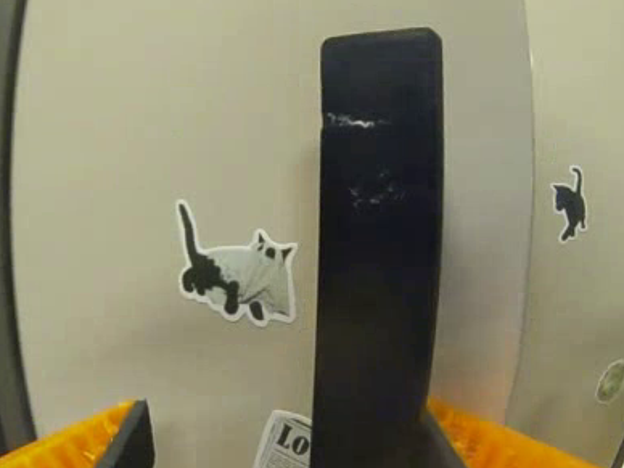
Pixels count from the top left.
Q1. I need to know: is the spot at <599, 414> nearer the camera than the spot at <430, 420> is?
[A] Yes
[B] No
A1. [B] No

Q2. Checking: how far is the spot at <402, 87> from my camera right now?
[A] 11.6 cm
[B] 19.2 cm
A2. [A] 11.6 cm

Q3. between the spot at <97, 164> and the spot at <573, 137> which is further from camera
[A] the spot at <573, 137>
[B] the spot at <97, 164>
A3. [A] the spot at <573, 137>

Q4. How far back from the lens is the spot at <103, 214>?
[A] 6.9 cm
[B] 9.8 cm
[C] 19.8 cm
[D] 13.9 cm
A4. [C] 19.8 cm

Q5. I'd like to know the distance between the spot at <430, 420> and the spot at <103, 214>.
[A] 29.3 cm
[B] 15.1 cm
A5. [B] 15.1 cm

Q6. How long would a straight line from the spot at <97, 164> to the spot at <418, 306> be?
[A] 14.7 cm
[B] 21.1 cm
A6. [A] 14.7 cm

